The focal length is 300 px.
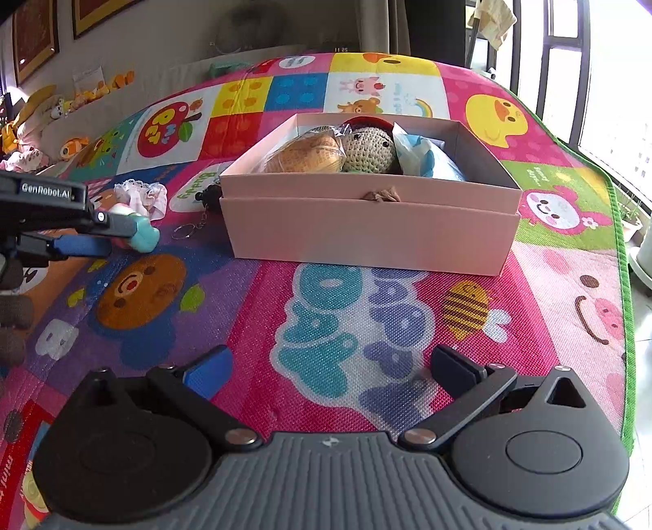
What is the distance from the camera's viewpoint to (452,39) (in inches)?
29.86

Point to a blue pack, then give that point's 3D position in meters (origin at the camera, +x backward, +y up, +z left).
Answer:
[428,157], at (-0.208, 0.089, -0.073)

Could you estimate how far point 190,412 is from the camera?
0.206ft

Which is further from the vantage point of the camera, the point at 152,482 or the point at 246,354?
the point at 246,354

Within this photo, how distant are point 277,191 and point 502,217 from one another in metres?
0.142

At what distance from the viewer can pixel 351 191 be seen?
176 mm

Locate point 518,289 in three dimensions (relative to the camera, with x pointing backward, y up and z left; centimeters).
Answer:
(-18.8, -1.0, -13.5)

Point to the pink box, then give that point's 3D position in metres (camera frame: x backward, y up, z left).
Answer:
(366, 228), at (-0.190, 0.030, -0.023)

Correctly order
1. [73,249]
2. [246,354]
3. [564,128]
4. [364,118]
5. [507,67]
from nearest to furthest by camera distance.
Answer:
[246,354], [73,249], [364,118], [564,128], [507,67]

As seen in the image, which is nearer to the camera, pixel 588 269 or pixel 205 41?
pixel 588 269

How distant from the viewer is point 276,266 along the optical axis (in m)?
0.217

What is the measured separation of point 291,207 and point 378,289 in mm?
76

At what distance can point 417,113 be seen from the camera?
0.410m

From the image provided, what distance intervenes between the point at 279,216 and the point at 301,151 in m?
0.055

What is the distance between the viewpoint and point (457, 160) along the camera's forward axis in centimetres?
28.9

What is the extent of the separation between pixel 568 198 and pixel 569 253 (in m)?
0.122

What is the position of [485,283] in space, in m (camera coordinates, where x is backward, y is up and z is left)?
(-0.194, -0.005, -0.108)

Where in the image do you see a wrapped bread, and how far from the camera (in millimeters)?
[309, 157], 200 millimeters

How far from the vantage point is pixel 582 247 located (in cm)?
22.6

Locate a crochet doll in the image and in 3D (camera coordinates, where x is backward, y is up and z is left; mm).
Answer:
(368, 148), at (-240, 107, -32)

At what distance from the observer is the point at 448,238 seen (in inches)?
7.21
